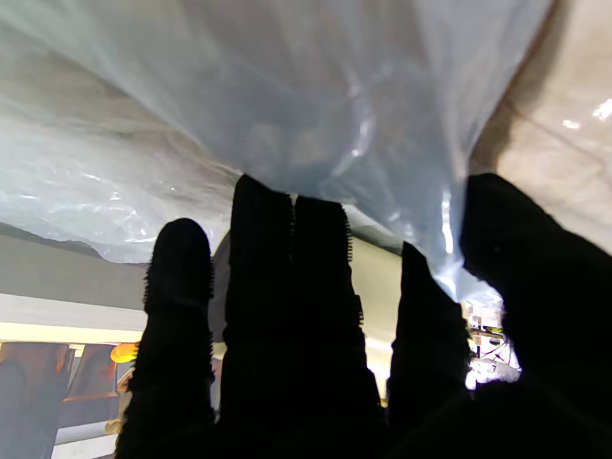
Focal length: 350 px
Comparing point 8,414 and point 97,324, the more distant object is point 97,324.
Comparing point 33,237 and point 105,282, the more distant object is point 105,282.
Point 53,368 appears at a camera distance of four hundred fifty-six millimetres.
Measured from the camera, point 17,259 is four hundred thirty-six millimetres away.
